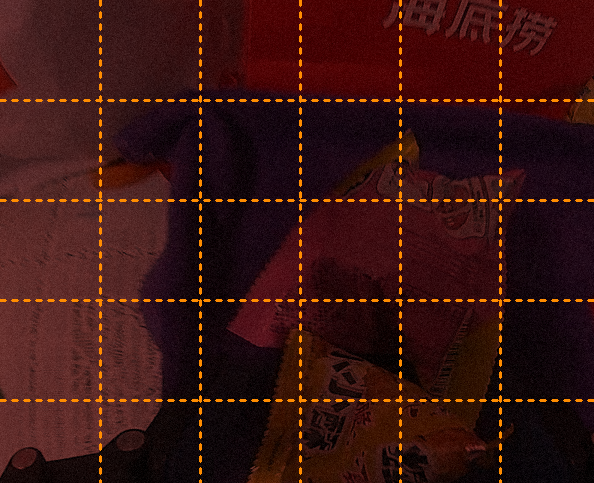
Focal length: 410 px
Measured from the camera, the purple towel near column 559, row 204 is 21.5 centimetres away.
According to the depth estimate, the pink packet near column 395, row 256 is 12.5 centimetres from the camera.
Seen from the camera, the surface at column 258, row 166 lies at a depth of 20.3 centimetres.
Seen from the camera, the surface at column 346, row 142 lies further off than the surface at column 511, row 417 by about 12.7 centimetres.
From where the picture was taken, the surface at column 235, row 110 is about 19.0 centimetres away.
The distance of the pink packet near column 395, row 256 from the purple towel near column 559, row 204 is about 16.4 centimetres.
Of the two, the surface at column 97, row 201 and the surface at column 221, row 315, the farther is the surface at column 97, row 201.
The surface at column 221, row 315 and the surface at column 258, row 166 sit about 8.2 centimetres from each other.
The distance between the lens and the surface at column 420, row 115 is 20.5 centimetres.
